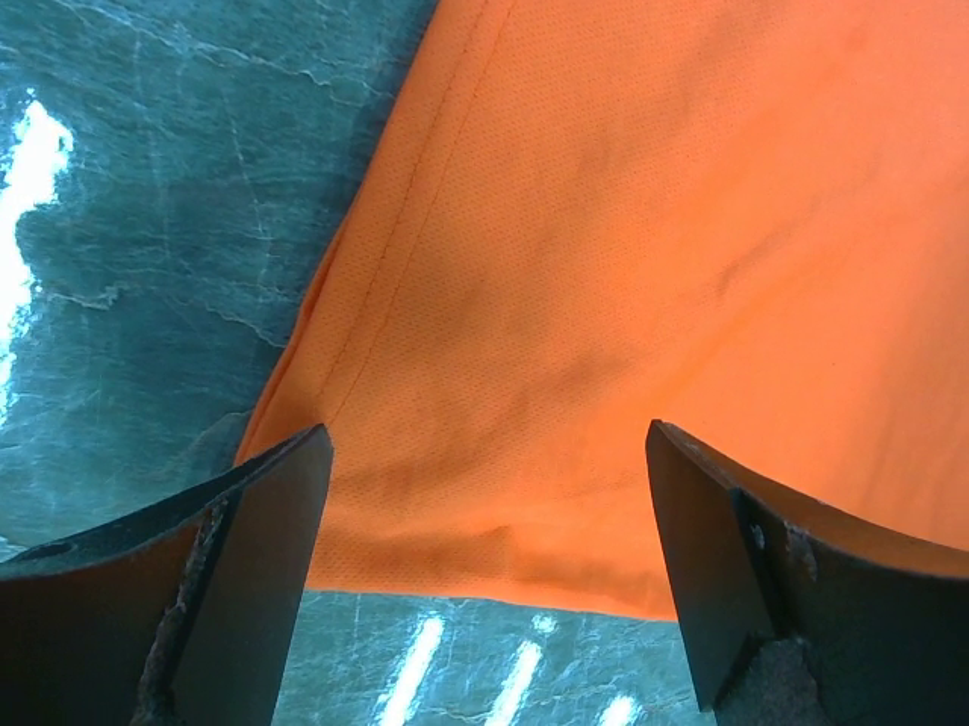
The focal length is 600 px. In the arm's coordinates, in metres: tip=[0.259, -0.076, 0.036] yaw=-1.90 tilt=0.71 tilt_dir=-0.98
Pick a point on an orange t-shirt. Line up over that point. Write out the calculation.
Orange t-shirt: pixel (606, 257)
Where the gripper would land: (444, 403)
Error right in the picture ≈ 0.054 m
Error up in the picture ≈ 0.037 m
Picture right, in the arm's axes = (cos(yaw), sin(yaw)) = (cos(-1.90), sin(-1.90)) = (-0.323, -0.946)
Picture up, in the arm's axes = (-sin(yaw), cos(yaw)) = (0.946, -0.323)
Move = error right × picture right + error up × picture up = 0.054 × (-0.323, -0.946) + 0.037 × (0.946, -0.323) = (0.018, -0.063) m
New position = tip + move = (0.259, -0.076) + (0.018, -0.063) = (0.277, -0.139) m
Distance to move = √(0.018² + (-0.063)²) = 0.066 m
Lined up already (within 0.02 m)? 0.066 ≥ 0.02, so no
